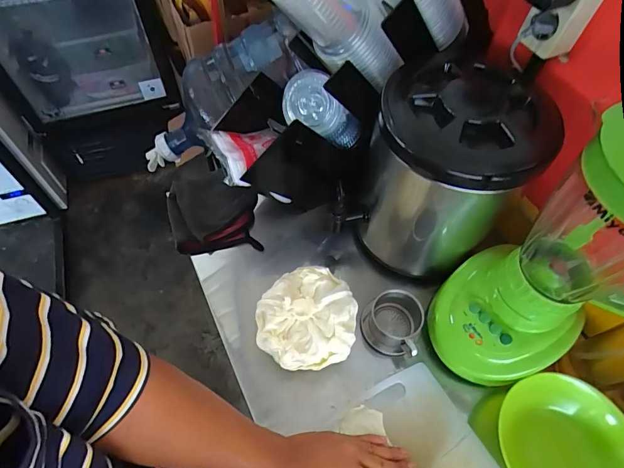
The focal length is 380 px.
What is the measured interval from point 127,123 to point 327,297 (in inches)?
51.97

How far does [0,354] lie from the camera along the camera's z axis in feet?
0.767

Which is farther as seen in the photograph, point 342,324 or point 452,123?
point 342,324

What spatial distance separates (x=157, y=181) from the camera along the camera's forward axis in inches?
68.24

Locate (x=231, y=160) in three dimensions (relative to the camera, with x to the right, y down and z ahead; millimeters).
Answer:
(-116, -106, 555)

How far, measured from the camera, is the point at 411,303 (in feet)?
1.891

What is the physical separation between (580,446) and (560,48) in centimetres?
49.7

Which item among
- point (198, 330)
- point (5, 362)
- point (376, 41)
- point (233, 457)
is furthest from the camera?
point (198, 330)

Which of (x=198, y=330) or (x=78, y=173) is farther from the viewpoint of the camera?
(x=78, y=173)

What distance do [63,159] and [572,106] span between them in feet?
5.481

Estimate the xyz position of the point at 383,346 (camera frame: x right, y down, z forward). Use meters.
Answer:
(0.110, 0.173, 0.590)

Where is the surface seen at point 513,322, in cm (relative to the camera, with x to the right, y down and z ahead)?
(27.1, 12.0, 51.8)

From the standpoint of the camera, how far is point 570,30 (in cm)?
45.2

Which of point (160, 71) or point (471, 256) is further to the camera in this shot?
point (160, 71)

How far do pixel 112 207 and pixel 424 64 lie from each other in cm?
146.8

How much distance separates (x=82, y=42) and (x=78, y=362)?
137.6 centimetres

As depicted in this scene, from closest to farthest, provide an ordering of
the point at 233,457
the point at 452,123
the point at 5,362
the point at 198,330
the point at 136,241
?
the point at 5,362, the point at 233,457, the point at 452,123, the point at 198,330, the point at 136,241

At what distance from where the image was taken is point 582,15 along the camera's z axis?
0.439 m

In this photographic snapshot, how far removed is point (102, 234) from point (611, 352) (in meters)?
1.618

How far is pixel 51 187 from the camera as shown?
145.7 centimetres

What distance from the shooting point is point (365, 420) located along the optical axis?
52.0 cm

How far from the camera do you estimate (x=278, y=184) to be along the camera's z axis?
26.72 inches

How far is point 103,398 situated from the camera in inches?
11.63
